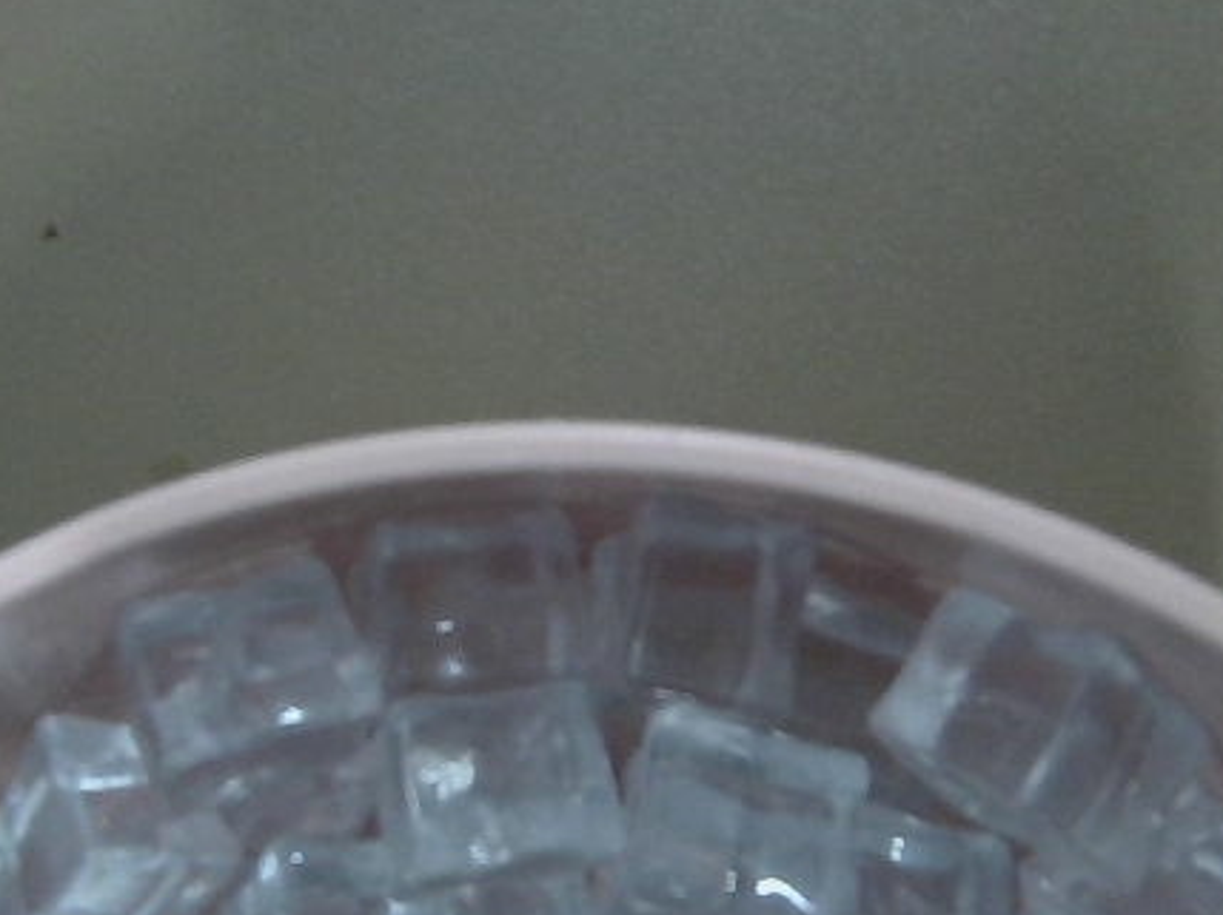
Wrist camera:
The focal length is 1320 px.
The cube near (503, 773) less wide than 1 centimetre?
Answer:
no
